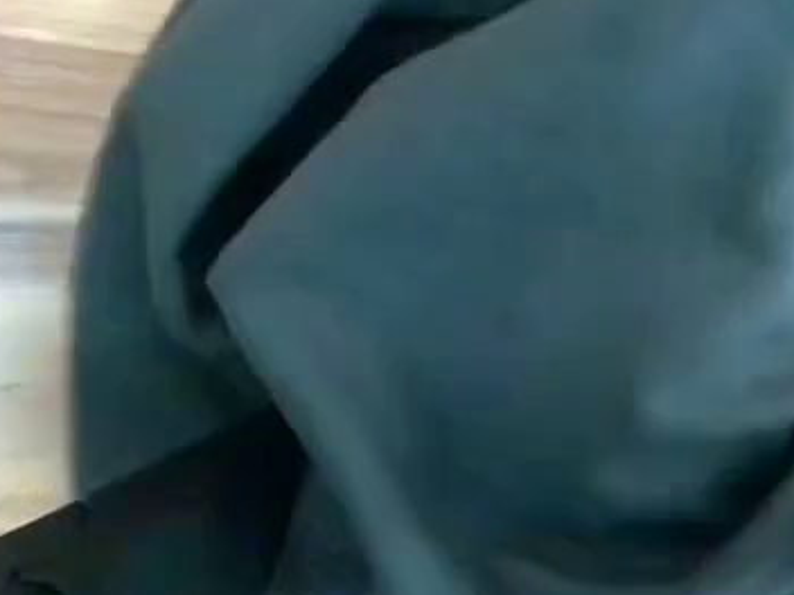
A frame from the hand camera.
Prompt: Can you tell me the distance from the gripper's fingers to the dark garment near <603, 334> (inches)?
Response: 1.1

